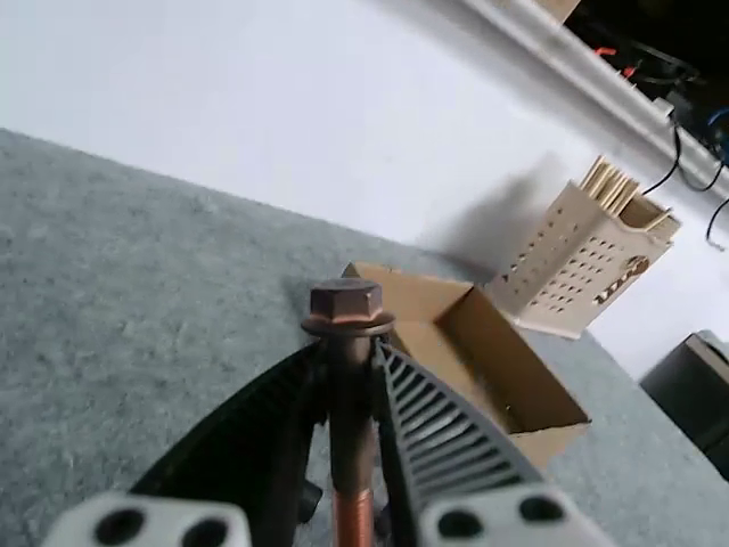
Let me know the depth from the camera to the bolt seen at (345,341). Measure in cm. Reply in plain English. The bolt seen at (345,341) sits about 11.0 cm away.
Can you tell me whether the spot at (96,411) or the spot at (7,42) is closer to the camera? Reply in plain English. It looks like the spot at (96,411) is nearer.
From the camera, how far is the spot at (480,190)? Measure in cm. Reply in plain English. It's about 59.7 cm away.
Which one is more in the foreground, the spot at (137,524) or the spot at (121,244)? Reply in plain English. That would be the spot at (137,524).
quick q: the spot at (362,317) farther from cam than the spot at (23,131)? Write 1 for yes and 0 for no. 0
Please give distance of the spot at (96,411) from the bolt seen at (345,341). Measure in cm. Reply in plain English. roughly 18.1 cm
